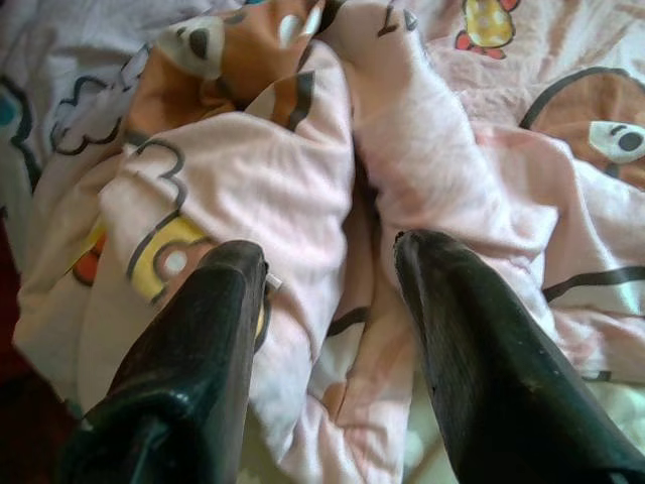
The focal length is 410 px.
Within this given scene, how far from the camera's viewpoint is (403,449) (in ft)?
0.817

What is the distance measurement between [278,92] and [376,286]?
0.459ft

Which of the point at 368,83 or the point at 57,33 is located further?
the point at 57,33

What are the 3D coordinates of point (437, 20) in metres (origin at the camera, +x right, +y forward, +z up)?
(0.133, 0.444, 0.242)

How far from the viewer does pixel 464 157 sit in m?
0.237

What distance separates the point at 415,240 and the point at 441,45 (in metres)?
0.401

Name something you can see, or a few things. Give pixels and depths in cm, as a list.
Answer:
- bunched blanket [292,202]: 21.3 cm

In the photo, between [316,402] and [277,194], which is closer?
[277,194]

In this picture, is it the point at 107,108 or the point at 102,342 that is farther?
the point at 107,108

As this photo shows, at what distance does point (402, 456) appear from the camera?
0.246m

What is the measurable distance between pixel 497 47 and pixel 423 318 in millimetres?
450

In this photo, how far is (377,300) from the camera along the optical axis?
0.275 m

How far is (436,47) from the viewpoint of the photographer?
424mm

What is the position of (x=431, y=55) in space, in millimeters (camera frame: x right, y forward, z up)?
(118, 416, 189)

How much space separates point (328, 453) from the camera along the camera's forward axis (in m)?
0.241

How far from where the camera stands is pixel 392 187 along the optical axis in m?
0.237

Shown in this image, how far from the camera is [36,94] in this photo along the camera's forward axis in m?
0.325

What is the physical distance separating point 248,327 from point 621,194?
1.104ft
